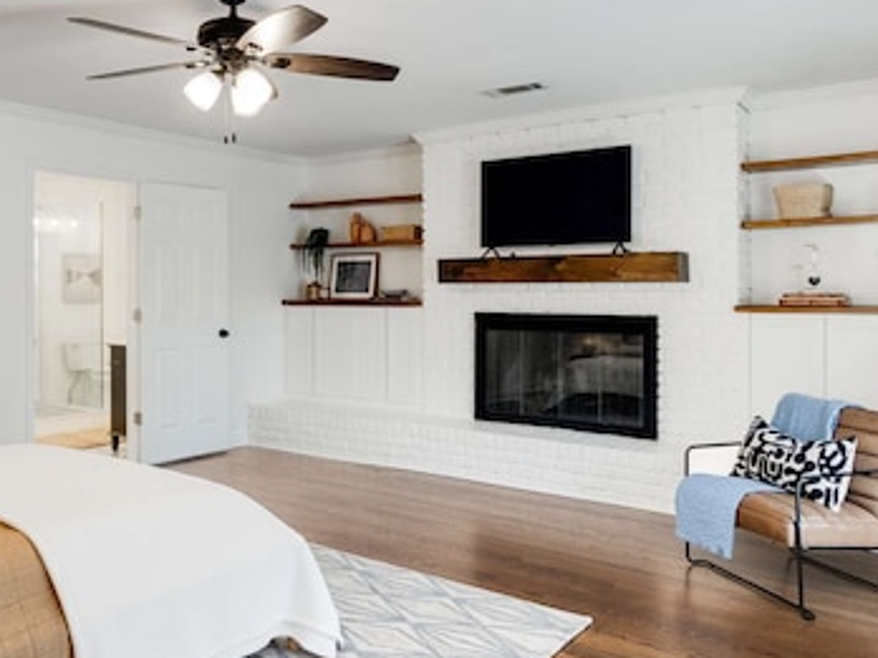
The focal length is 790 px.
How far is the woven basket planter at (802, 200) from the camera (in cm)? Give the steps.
Edges: (775, 202), (832, 198)
Physical span: about 33.5 cm
Span in the image = sqrt((832 - 775)^2 + (202 - 198)^2) = 57 px
Depth = focal length * physical span / span in the image = 790 * 33.5 / 57 = 464.3 cm
